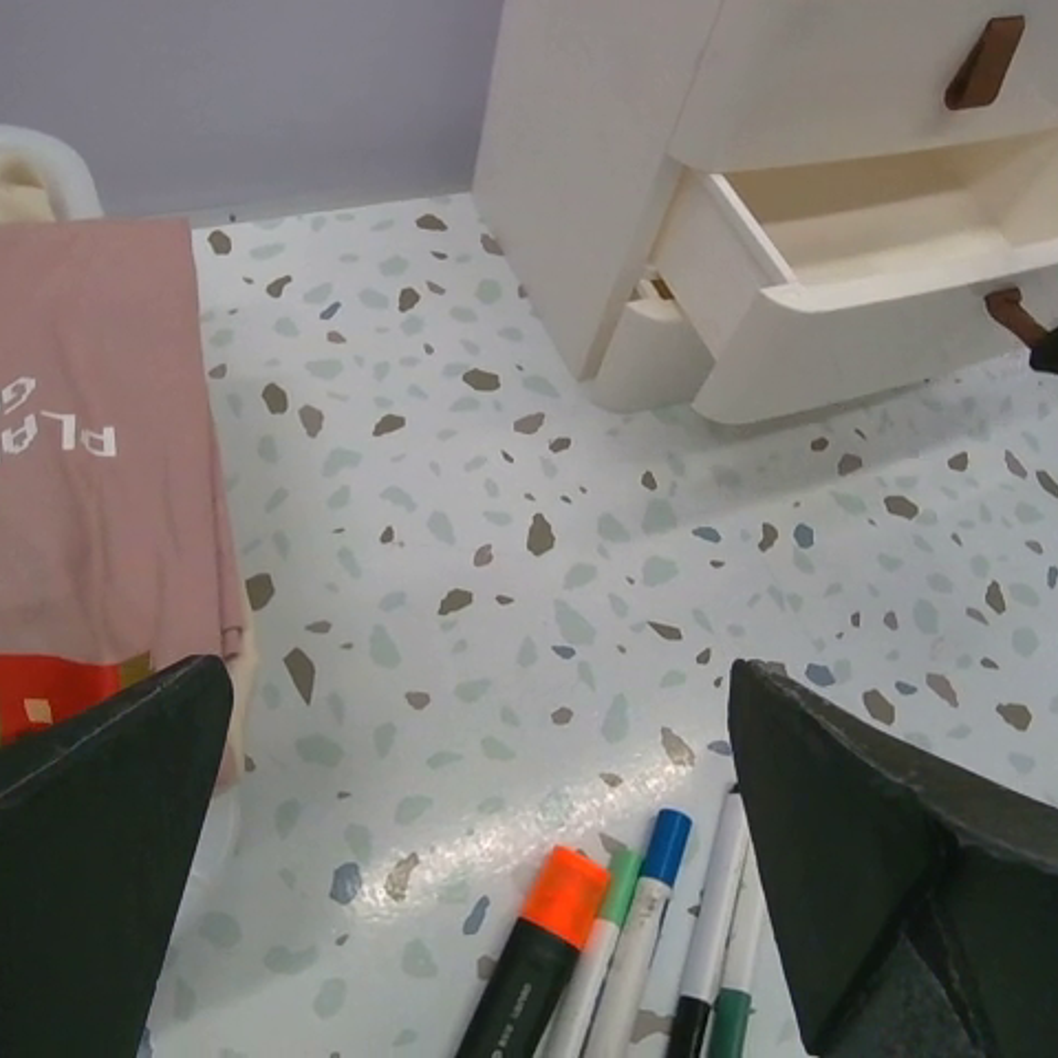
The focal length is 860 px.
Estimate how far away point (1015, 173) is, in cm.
48.3
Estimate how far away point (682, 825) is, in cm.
36.6
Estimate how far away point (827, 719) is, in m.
0.110
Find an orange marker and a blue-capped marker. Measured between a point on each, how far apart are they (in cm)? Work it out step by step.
Orange marker: pixel (536, 964), depth ≈ 32.4 cm
Blue-capped marker: pixel (620, 1008), depth ≈ 32.8 cm
Gap in the image plane ≈ 3.7 cm
Depth gap = 32.8 − 32.4 = 0.4 cm
Total distance = √(gap in the image plane² + depth gap²) = √(3.7² + 0.4²) = 3.7 cm
